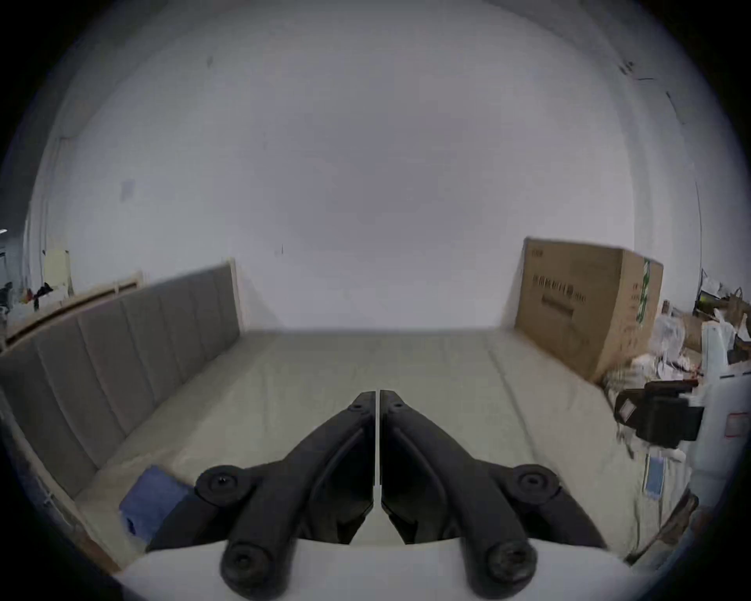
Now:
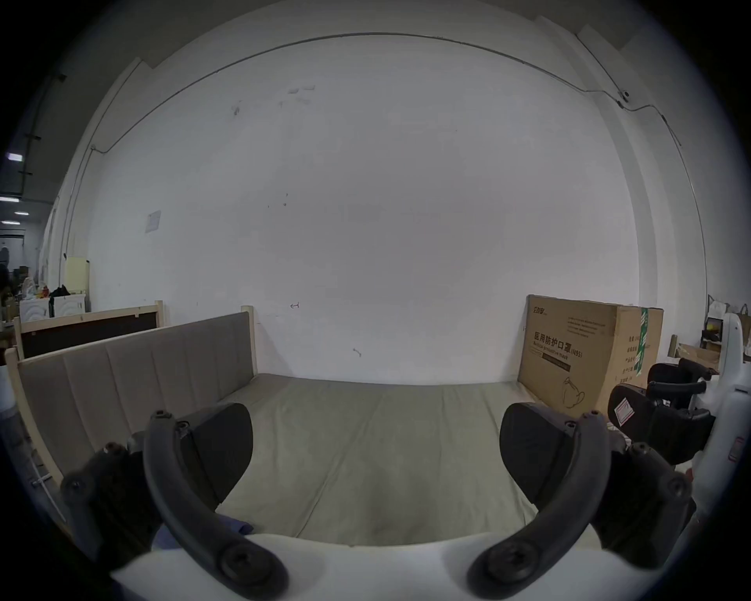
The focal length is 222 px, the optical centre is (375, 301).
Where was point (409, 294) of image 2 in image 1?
[402, 233]
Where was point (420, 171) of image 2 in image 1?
[410, 108]
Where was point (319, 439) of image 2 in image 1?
[313, 392]
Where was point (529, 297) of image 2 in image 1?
[527, 240]
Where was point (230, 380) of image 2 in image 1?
[215, 339]
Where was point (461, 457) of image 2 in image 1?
[469, 403]
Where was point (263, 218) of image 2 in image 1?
[241, 165]
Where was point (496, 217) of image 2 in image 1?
[492, 156]
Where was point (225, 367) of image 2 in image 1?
[208, 326]
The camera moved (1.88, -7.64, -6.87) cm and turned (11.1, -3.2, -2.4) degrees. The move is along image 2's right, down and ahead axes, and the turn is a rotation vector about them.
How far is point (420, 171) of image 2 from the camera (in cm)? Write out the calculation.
In image 1: (410, 108)
Lens distortion: too large to triangulate
Depth by eye: about 102.8 cm
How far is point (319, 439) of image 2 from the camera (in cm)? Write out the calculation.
In image 1: (313, 392)
Lens distortion: too large to triangulate
Depth by eye: about 62.3 cm
